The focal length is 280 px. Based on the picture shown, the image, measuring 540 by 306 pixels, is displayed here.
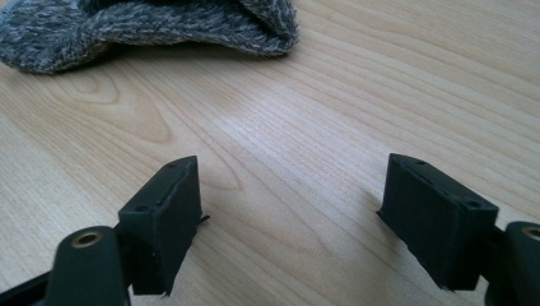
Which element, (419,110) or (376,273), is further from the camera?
(419,110)

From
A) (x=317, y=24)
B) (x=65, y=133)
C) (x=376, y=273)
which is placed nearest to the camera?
(x=376, y=273)

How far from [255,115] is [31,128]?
3.99 inches

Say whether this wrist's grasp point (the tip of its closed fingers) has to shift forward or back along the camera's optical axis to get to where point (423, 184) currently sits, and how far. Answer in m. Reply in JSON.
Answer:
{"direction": "back", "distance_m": 0.041}

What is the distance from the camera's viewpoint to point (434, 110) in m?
0.130

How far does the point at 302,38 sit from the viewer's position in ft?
0.504

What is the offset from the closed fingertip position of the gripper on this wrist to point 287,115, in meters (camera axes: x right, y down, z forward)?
(-0.001, -0.026, 0.015)

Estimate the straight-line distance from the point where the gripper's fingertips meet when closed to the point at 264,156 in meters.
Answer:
0.014

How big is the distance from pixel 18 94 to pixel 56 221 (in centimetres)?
7.5

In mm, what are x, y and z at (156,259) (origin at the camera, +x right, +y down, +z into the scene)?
(-26, 24, 62)

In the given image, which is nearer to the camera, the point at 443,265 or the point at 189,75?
the point at 443,265

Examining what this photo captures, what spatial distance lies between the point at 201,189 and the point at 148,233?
5.0 centimetres

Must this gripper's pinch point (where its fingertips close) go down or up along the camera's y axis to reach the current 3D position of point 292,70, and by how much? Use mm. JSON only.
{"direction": "up", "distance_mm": 51}

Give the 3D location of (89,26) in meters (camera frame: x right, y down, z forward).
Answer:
(-0.083, -0.059, 0.126)

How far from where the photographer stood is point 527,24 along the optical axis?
0.160m

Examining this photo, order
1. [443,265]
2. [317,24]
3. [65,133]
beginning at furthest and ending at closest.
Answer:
[317,24] → [65,133] → [443,265]

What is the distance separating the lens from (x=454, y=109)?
13.0 cm

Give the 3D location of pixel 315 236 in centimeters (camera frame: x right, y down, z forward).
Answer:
(1.7, 3.0, 10.1)

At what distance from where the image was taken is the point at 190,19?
4.98 inches

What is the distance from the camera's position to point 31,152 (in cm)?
11.8

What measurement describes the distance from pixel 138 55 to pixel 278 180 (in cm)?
10.3

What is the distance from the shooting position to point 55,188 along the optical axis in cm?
11.0

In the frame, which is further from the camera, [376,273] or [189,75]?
[189,75]

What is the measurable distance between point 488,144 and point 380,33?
81 millimetres

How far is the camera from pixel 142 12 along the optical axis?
0.410ft

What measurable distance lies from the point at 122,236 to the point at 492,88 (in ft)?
0.557

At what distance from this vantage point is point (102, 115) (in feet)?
0.418
